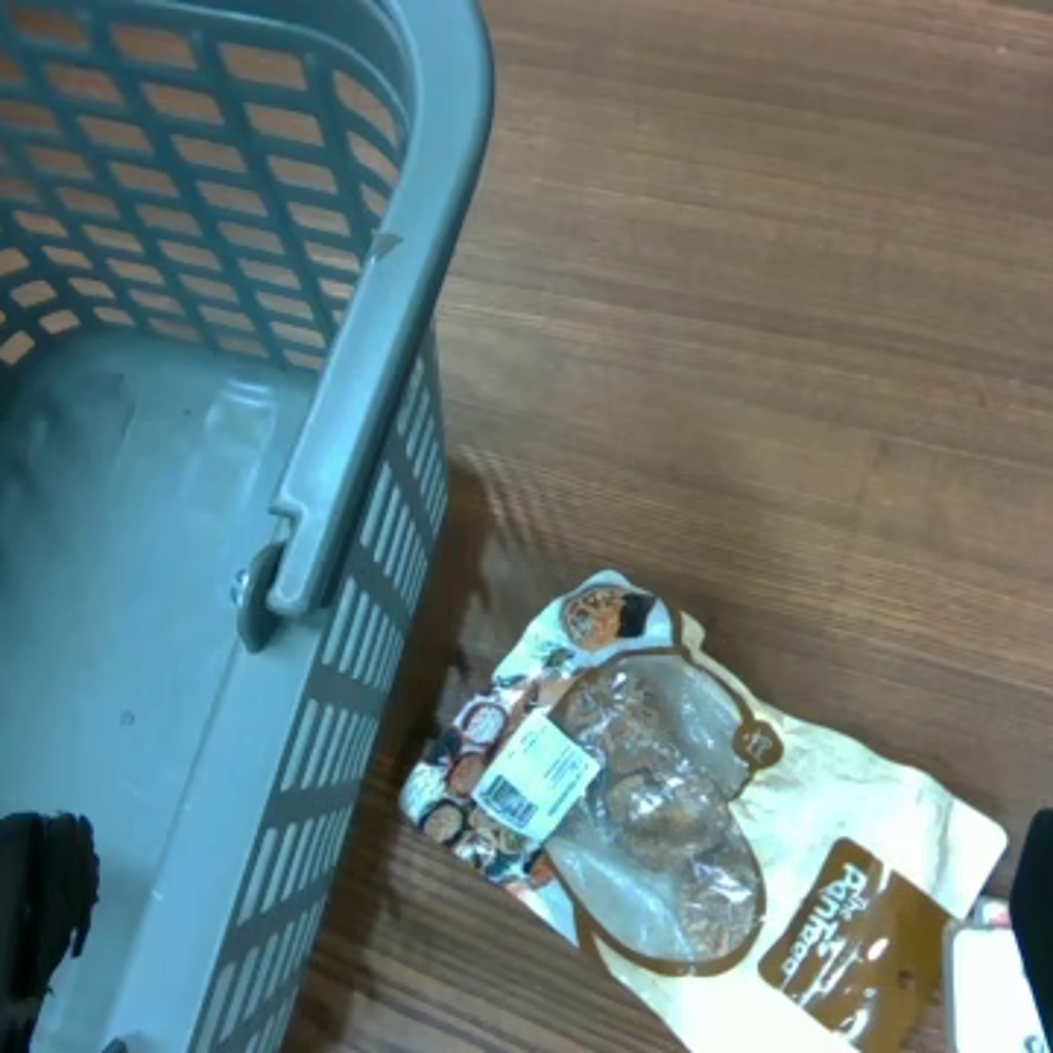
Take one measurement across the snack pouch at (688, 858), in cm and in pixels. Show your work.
True size ~ 13.6 cm
Opposite edges: (612, 973), (784, 715)
Apparent size = sqrt((784 - 612)**2 + (973 - 715)**2) = 310 px
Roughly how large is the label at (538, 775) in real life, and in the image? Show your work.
True size ~ 4.5 cm
Opposite edges: (504, 821), (566, 739)
Apparent size = sqrt((566 - 504)**2 + (821 - 739)**2) = 103 px
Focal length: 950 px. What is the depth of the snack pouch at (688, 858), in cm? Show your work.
Distance from the camera = focal length * true size / apparent size = 950 * 13.6 / 310 = 41.7 cm
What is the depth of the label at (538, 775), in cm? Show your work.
Distance from the camera = focal length * true size / apparent size = 950 * 4.5 / 103 = 41.5 cm
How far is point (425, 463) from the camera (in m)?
0.353
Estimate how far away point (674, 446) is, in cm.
48.3
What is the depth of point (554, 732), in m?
0.421
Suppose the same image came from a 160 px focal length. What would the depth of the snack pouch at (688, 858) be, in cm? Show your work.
Distance from the camera = focal length * true size / apparent size = 160 * 13.6 / 310 = 7.0 cm
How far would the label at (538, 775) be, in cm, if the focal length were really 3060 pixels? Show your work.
Distance from the camera = focal length * true size / apparent size = 3060 * 4.5 / 103 = 133.7 cm
